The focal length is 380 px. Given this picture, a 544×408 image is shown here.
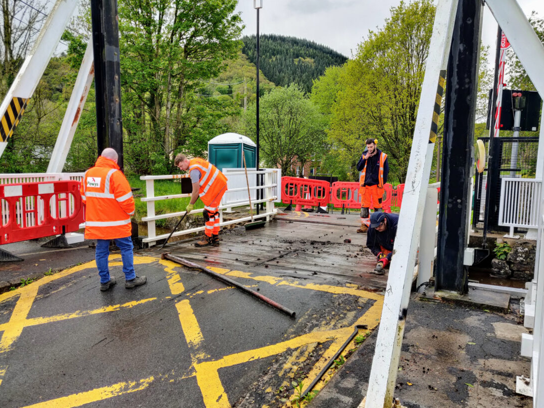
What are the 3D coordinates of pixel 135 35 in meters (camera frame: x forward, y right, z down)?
(19.47, -6.81, -8.45)

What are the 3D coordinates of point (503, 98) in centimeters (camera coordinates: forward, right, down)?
(489, 300, -136)

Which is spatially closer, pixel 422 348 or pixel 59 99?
pixel 422 348

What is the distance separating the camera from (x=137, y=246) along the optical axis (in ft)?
25.1

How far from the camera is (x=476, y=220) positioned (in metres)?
9.03

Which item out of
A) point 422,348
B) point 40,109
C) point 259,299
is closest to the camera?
point 422,348

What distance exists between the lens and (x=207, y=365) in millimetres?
3340

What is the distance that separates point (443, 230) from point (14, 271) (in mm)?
6086

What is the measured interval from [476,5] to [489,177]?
385cm

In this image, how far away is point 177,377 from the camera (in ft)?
10.4

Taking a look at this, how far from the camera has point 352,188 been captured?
17.0 meters

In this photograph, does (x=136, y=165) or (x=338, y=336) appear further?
(x=136, y=165)

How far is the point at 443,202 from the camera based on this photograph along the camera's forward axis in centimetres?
443

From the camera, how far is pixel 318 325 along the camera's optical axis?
411cm

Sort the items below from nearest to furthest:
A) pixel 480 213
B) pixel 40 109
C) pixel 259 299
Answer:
pixel 259 299
pixel 480 213
pixel 40 109

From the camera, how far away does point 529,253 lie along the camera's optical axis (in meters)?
7.25

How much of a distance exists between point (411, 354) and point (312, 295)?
1961 millimetres

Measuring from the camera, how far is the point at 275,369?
3237 mm

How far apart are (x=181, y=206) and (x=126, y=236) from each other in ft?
28.1

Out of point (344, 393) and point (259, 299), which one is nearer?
point (344, 393)

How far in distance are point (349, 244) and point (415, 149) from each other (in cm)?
634

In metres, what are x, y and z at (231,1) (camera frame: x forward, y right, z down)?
(20.01, -2.07, -10.48)

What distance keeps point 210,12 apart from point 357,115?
35.7 ft
